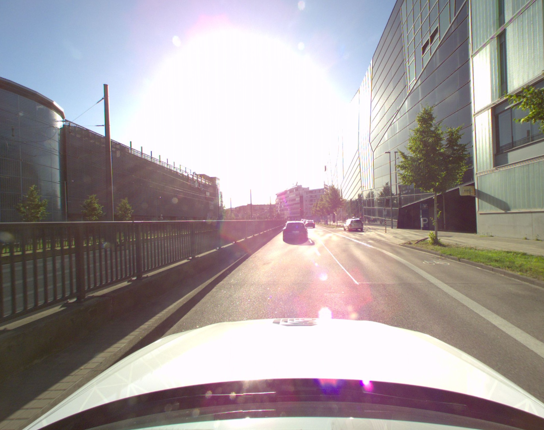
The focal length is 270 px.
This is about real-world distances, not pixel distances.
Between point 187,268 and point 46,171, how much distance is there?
60.1 metres

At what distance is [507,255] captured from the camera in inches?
323

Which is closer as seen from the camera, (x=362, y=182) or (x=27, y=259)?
(x=27, y=259)

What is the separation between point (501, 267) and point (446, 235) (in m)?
10.8

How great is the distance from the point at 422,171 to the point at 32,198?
4764cm

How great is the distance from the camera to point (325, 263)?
8860 mm

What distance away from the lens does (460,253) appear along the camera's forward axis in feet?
30.3

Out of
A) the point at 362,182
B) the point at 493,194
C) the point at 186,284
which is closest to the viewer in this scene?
the point at 186,284

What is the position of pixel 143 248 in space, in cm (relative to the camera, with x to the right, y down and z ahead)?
(-232, 60, 503)

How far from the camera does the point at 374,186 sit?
3701 centimetres

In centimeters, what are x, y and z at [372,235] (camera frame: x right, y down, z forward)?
(837, 166, 2136)

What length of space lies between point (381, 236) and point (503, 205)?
7.73m

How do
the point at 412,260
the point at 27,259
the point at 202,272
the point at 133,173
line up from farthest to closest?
the point at 133,173
the point at 412,260
the point at 202,272
the point at 27,259

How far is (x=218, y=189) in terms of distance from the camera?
6730cm

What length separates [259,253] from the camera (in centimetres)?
1173

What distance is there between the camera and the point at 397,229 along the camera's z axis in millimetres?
25958

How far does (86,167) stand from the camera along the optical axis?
63683 mm

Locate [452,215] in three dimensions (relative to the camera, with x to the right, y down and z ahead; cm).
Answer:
(1637, 1, 2288)

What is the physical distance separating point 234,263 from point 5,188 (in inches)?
2163

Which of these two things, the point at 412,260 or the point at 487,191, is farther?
the point at 487,191

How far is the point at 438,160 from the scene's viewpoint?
38.7ft

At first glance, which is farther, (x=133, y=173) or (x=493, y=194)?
(x=133, y=173)

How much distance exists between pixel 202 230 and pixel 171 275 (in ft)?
8.24
